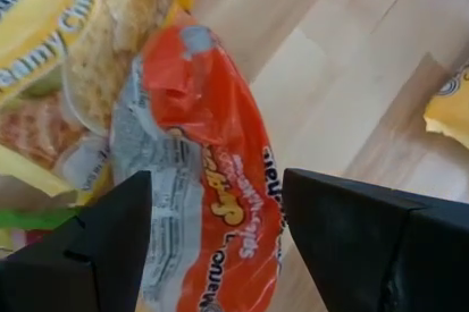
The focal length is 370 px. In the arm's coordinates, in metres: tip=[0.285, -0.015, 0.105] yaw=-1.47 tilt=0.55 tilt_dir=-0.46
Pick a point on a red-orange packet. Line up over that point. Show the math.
Red-orange packet: pixel (208, 177)
Going straight down, the gripper lands at: (191, 184)
Gap right in the picture ≈ 0.005 m
Gap up in the picture ≈ 0.001 m
Picture right, in the arm's axes = (cos(yaw), sin(yaw)) = (cos(-1.47), sin(-1.47)) = (0.101, -0.995)
Picture up, in the arm's axes = (-sin(yaw), cos(yaw)) = (0.995, 0.101)
Move = gap right × picture right + gap up × picture up = 0.005 × (0.101, -0.995) + 0.001 × (0.995, 0.101) = (0.002, -0.005) m
Target = tip + move = (0.285, -0.015) + (0.002, -0.005) = (0.287, -0.020) m
Length of the move = √(0.002² + (-0.005)²) = 0.005 m
Already lined up (within 0.02 m)? 0.005 < 0.02, so yes
